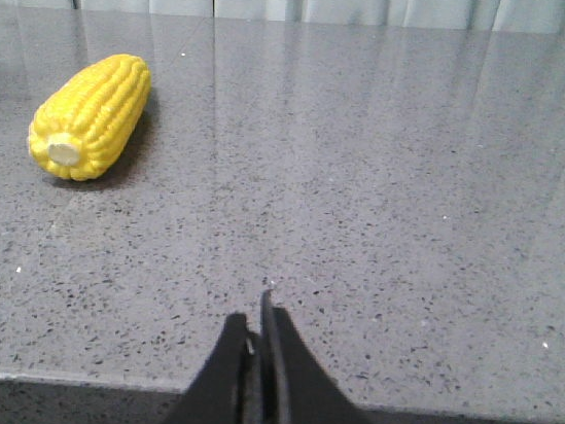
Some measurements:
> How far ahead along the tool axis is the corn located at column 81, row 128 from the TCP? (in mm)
177
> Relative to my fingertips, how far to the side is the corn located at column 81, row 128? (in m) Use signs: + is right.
-0.10
